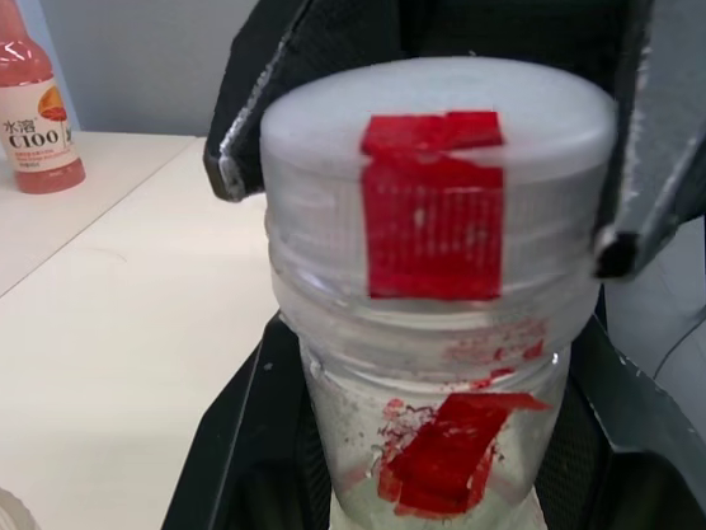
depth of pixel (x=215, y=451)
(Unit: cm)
5.9
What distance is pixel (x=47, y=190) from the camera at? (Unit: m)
0.499
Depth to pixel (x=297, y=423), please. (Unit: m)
0.061
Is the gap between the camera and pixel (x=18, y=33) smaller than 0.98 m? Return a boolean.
true
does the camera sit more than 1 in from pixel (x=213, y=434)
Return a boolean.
true
